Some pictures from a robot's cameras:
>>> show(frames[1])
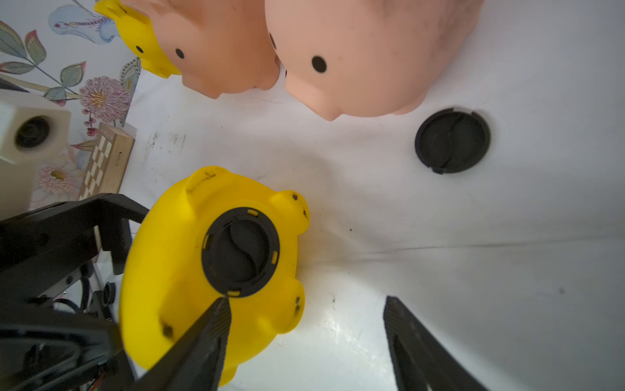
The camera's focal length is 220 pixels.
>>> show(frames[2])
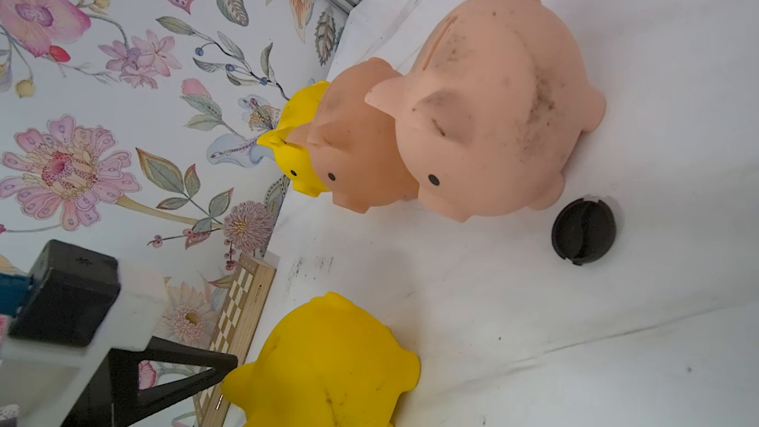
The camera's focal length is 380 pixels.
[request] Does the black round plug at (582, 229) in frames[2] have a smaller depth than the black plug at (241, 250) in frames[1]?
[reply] no
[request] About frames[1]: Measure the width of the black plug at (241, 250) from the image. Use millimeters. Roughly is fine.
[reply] ~42mm
